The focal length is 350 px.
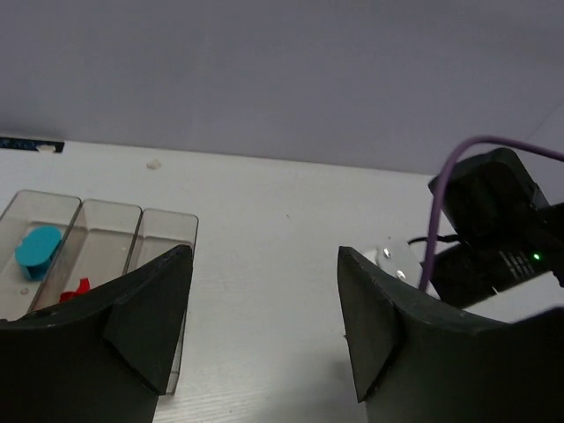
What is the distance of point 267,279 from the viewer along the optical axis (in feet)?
1.747

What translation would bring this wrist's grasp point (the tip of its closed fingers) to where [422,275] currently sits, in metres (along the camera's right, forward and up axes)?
(0.118, 0.114, -0.029)

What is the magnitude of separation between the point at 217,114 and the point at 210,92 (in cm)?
4.5

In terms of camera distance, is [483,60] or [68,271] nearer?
[68,271]

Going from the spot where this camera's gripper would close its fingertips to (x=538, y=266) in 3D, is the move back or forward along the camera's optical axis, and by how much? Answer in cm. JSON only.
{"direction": "forward", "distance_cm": 12.1}

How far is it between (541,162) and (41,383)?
105.7 cm

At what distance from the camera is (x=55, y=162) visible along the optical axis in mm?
582

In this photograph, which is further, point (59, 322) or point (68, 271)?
point (68, 271)

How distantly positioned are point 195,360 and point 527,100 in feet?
2.862

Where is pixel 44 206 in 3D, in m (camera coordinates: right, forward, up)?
(-0.318, 0.472, 0.011)

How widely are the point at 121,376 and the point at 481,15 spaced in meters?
0.761

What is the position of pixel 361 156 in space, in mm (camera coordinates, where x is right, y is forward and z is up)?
(200, 802, 136)

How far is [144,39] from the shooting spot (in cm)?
52.5

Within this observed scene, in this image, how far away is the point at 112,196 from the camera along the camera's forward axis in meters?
0.566

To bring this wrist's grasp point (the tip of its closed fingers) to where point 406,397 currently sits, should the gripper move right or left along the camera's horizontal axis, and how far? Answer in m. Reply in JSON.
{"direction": "right", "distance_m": 0.033}

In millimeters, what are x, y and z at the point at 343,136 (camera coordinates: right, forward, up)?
(147, 747, 170)

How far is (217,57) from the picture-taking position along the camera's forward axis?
56.8cm

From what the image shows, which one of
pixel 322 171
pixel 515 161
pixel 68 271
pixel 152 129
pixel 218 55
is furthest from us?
pixel 322 171

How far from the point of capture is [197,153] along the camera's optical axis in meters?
0.699

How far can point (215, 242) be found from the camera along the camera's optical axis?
1.825 feet

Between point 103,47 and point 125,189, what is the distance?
221 mm

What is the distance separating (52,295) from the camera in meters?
0.410

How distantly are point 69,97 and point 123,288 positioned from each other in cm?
60.1

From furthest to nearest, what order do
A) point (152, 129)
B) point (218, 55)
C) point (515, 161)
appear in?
point (152, 129) > point (218, 55) > point (515, 161)

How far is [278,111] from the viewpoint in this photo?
669mm

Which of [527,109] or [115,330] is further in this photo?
[527,109]

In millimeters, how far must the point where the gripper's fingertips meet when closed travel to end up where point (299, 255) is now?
441
